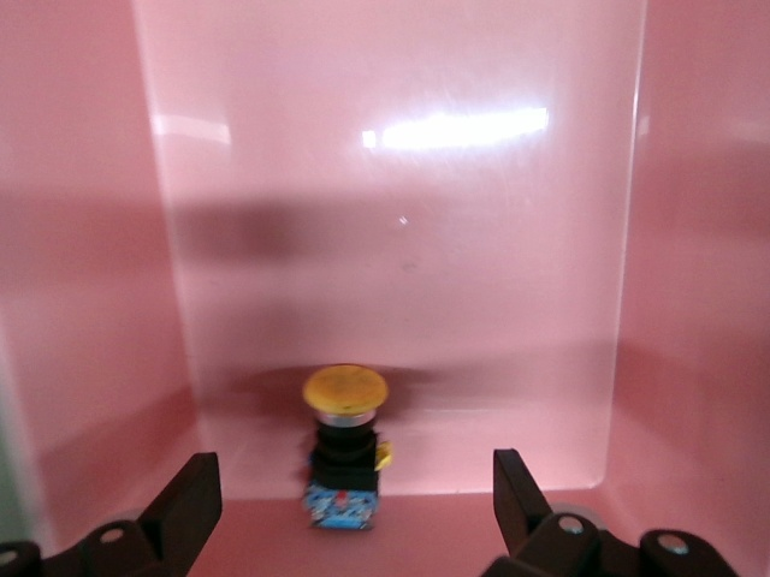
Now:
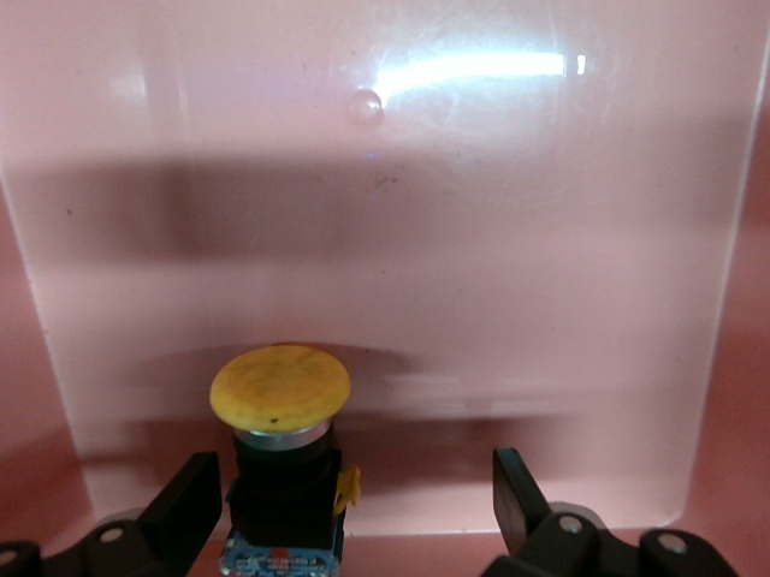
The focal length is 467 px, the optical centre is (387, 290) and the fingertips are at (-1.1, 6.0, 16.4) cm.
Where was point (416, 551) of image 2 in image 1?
[426, 504]
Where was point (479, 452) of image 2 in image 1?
[467, 436]
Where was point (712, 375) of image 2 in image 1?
[614, 381]
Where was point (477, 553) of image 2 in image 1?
[466, 507]
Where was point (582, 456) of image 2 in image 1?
[533, 438]
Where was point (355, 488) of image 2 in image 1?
[388, 456]
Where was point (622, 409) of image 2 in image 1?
[558, 405]
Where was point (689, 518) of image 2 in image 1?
[609, 482]
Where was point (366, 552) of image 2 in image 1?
[393, 503]
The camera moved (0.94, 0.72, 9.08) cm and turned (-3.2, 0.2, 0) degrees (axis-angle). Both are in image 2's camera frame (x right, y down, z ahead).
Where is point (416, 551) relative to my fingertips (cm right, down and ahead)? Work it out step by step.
Same point in image 1: (426, 504)
Lens distortion: small
Corrected for the turn = (426, 504) rotated by (3.2, -0.2, 0) degrees = (423, 473)
Disparity in y = 473 − 551 = -78 px
Pixels from centre = 473 − 290 = 183 px
Depth = (focal length × move down − pixels from centre × move ahead) / disparity = (467 × 0.72 − 183 × 9.08) / (-78) = (336.24 − 1661.64) / (-78) = -1325.4 / (-78) = 17.0 cm
Right of the camera = (x − centre x) × depth / focal length = (416 − 387) × 17.0 / 467 = 1.1 cm
Down from the camera = (y − centre y) × depth / focal length = (551 − 290) × 17.0 / 467 = 9.5 cm
From the fingertips = (right, down, depth) − fingertips = (1.1, 9.5, 17.0) − (-1.1, 6.0, 16.4) = (2.2, 3.5, 0.6) cm
Is that point where the fingertips would close? no
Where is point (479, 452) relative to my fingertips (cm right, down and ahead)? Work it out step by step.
Same point in image 1: (467, 436)
Lens distortion: small
Corrected for the turn = (467, 436) rotated by (3.2, -0.2, 0) degrees = (464, 408)
Disparity in y = 408 − 452 = -44 px
Pixels from centre = 408 − 290 = 118 px
Depth = (focal length × move down − pixels from centre × move ahead) / disparity = (467 × 0.72 − 118 × 9.08) / (-44) = (336.24 − 1071.44) / (-44) = -735.2 / (-44) = 16.7 cm
Right of the camera = (x − centre x) × depth / focal length = (479 − 387) × 16.7 / 467 = 3.3 cm
Down from the camera = (y − centre y) × depth / focal length = (452 − 290) × 16.7 / 467 = 5.8 cm
From the fingertips = (right, down, depth) − fingertips = (3.3, 5.8, 16.7) − (-1.1, 6.0, 16.4) = (4.4, -0.2, 0.3) cm
Is that point where the fingertips would close? maybe
